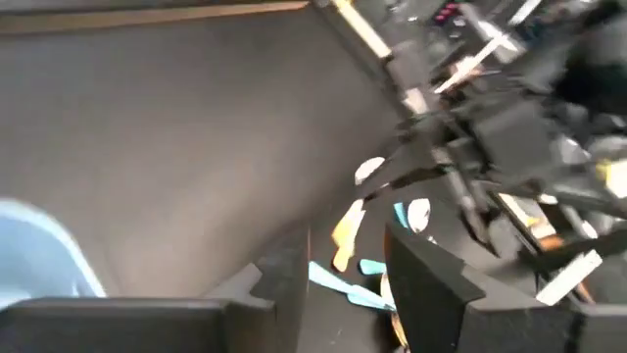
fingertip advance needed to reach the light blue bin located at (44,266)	39 millimetres
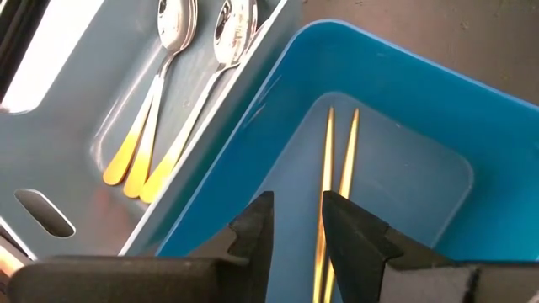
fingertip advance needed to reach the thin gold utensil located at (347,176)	62 millimetres
